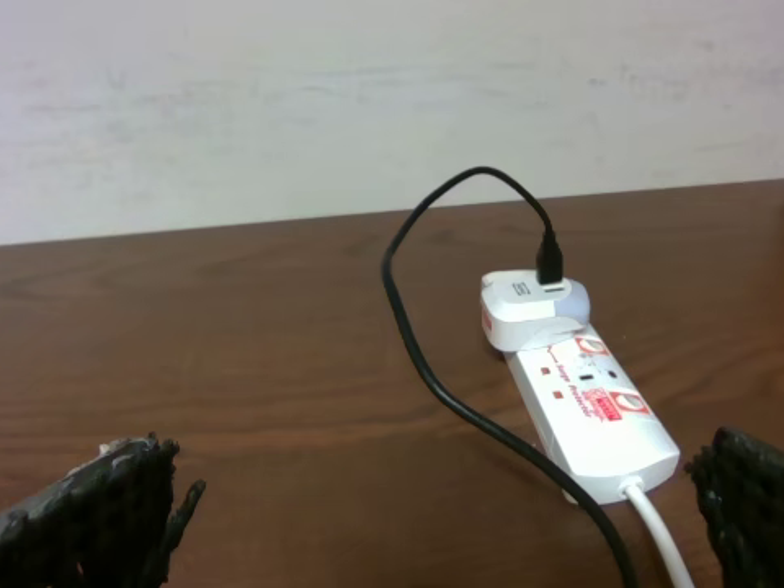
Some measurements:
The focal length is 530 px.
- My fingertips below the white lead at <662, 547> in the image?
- no
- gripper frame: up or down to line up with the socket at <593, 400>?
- down
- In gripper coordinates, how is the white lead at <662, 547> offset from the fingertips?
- right by 10.8 cm, down by 13.5 cm, forward by 9.9 cm
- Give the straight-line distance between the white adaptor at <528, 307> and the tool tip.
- 25.4 cm
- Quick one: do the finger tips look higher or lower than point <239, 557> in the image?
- higher
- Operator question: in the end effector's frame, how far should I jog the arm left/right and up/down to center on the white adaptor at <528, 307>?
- right by 6.5 cm, down by 7.9 cm
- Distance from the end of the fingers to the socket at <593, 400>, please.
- 23.4 cm
